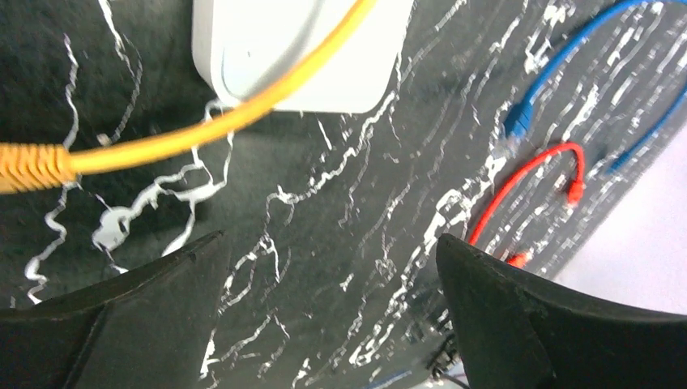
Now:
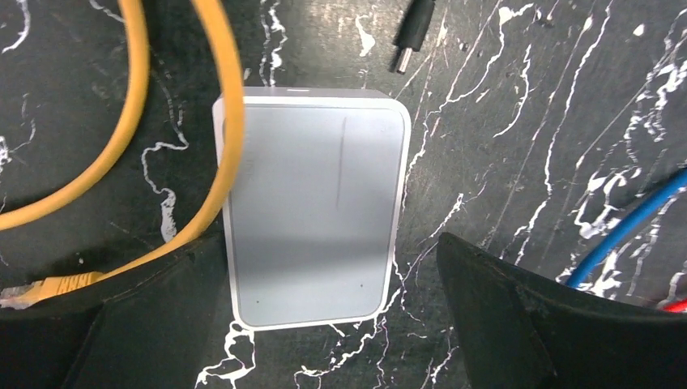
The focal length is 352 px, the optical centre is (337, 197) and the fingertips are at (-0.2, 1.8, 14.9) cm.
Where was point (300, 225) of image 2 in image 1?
out of view
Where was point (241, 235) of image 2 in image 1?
out of view
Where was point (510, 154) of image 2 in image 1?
out of view
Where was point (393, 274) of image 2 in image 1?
[394, 71]
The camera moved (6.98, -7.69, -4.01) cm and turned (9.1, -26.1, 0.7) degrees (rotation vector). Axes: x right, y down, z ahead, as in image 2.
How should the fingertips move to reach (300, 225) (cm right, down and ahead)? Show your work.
Match in image 1: out of view, so can't triangulate
Depth ≈ 13.6 cm
Right of the camera = (x − centre x) × depth / focal length = (300 − 337) × 13.6 / 352 = -1.4 cm
Down from the camera = (y − centre y) × depth / focal length = (225 − 197) × 13.6 / 352 = 1.1 cm
From the fingertips = (right, down, depth) − fingertips = (-1.4, 1.1, 13.6) − (-0.2, 1.8, 14.9) = (-1.2, -0.7, -1.3) cm
Would the fingertips close on that exact spot? maybe
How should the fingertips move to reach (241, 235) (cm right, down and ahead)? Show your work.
Match in image 1: out of view, so can't triangulate
Depth ≈ 13.4 cm
Right of the camera = (x − centre x) × depth / focal length = (241 − 337) × 13.4 / 352 = -3.7 cm
Down from the camera = (y − centre y) × depth / focal length = (235 − 197) × 13.4 / 352 = 1.4 cm
From the fingertips = (right, down, depth) − fingertips = (-3.7, 1.4, 13.4) − (-0.2, 1.8, 14.9) = (-3.5, -0.4, -1.5) cm
Would the fingertips close on that exact spot? maybe
